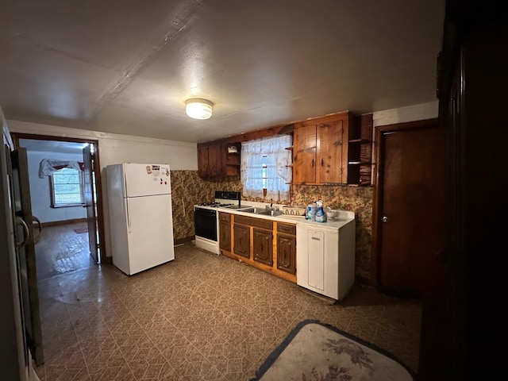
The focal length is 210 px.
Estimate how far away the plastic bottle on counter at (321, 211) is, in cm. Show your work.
Endpoints: (320, 199), (320, 222)
Actual size: about 29.9 cm
Size in the image = 222 - 199 = 23 px
Distance from the camera = focal length * actual size / size in the image = 210 * 29.9 / 23 = 273.0 cm
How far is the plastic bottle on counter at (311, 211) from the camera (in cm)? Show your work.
Endpoints: (312, 202), (309, 220)
Actual size: about 24.1 cm
Size in the image = sqrt((312 - 309)^2 + (220 - 202)^2) = 18 px
Distance from the camera = focal length * actual size / size in the image = 210 * 24.1 / 18 = 281.2 cm
